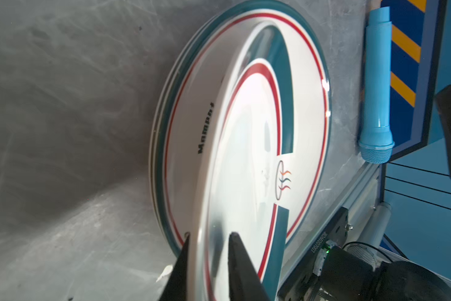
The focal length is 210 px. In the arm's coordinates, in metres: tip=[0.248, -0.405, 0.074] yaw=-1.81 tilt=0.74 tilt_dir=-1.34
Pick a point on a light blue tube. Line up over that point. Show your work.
Light blue tube: pixel (375, 142)
Where the gripper would land: (212, 246)
Gap right in the picture ≈ 0.373 m
Gap up in the picture ≈ -0.013 m, after correcting for the viewing angle (in raw pixels, the point is above the landing spot)
Picture right, in the arm's axes = (cos(yaw), sin(yaw)) = (cos(-1.81), sin(-1.81)) = (-0.237, -0.972)
Picture up, in the arm's axes = (-sin(yaw), cos(yaw)) = (0.972, -0.237)
Move = gap right × picture right + gap up × picture up = 0.373 × (-0.237, -0.972) + (-0.013) × (0.972, -0.237) = (-0.101, -0.359) m
Goal = tip + move = (0.248, -0.405) + (-0.101, -0.359) = (0.147, -0.764) m
Distance to move = √((-0.101)² + (-0.359)²) = 0.373 m
Lined up before moving (within 0.02 m)? 0.373 ≥ 0.02, so no
